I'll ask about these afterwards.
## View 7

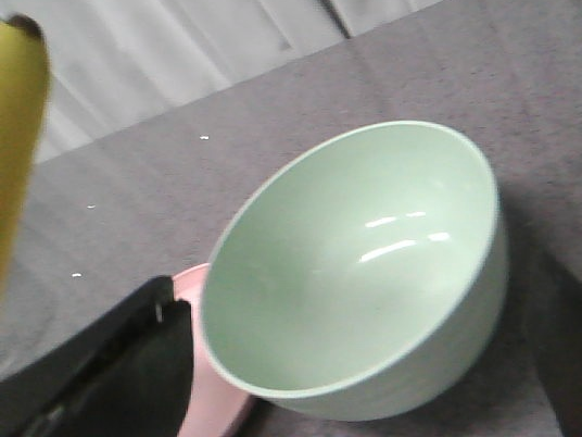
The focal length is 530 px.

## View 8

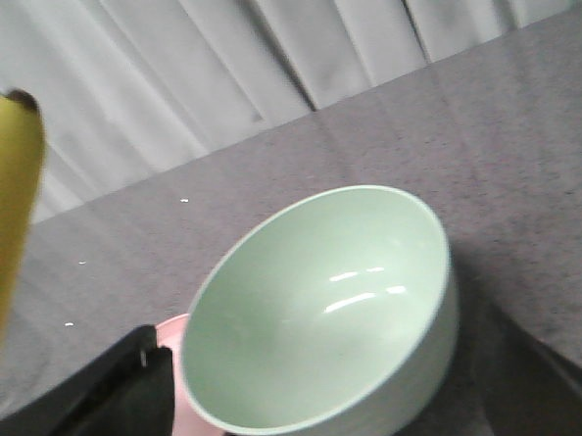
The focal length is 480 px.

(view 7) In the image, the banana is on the left.
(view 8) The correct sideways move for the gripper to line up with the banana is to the left.
